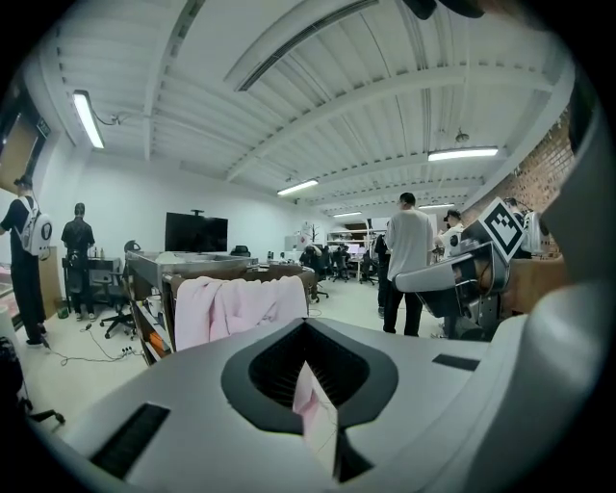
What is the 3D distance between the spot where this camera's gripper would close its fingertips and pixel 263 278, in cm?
58.5

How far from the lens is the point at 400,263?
1241 millimetres

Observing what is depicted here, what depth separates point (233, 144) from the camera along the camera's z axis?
214.2 centimetres

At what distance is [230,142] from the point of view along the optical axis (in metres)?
2.086

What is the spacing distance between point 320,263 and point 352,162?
2.281 meters

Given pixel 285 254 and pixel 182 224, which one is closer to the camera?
pixel 182 224

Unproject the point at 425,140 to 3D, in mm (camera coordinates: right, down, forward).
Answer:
(2064, -1769, 1740)

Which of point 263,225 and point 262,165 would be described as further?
point 263,225

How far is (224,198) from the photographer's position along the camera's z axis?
10.672 feet

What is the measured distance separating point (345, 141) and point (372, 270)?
3809mm

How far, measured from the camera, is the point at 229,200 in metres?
3.353

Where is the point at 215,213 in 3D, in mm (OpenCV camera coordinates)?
(-2120, -712, 3087)

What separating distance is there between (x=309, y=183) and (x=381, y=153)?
159.4 centimetres

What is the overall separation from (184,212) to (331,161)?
3319mm

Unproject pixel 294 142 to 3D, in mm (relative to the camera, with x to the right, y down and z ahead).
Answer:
(-193, -1771, 2264)

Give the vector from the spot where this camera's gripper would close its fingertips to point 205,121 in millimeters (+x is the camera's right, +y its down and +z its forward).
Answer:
(-1488, -1867, 1417)

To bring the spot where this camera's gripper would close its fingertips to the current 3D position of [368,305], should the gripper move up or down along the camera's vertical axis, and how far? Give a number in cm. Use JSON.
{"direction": "down", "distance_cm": 123.6}

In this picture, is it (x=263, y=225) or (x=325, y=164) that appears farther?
(x=263, y=225)

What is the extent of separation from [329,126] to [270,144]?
3.155 feet

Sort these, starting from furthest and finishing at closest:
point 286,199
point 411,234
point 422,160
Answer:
point 286,199, point 422,160, point 411,234

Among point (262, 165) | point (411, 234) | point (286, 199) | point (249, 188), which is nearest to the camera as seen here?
point (411, 234)

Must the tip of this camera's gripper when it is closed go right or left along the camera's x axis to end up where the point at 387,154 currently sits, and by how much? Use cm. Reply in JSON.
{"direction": "right", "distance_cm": 161.6}

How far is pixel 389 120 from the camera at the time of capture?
1.552 meters

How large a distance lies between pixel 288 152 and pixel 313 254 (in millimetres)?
2121

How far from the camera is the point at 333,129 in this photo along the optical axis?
74.94 inches

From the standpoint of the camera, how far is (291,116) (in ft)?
5.471

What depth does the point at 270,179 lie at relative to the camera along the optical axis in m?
3.716
